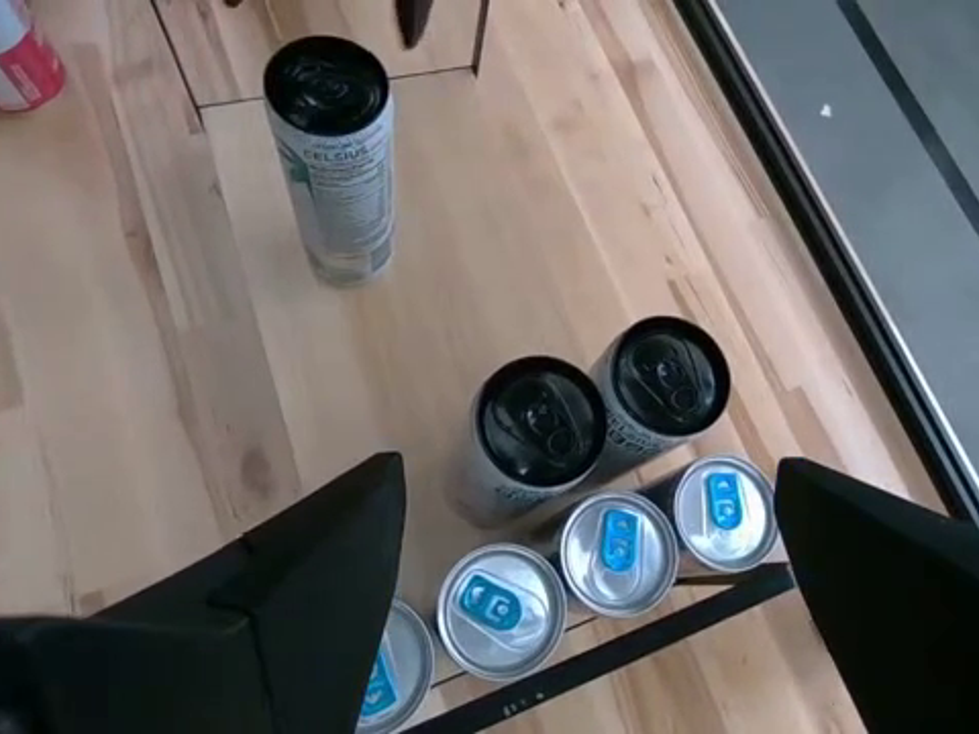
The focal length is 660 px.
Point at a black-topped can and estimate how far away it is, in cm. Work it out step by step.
Position in the image: (661, 374)
Opposite edges: (618, 339), (672, 446)
Apparent span = √((672 - 618)² + (446 - 339)²) = 120 px
True span ≈ 5.1 cm
Depth = focal length · true span / apparent span = 660 · 5.1 / 120 = 28.0 cm
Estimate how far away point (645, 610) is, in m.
0.273
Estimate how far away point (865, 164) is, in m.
1.807
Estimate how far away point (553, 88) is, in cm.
57.2
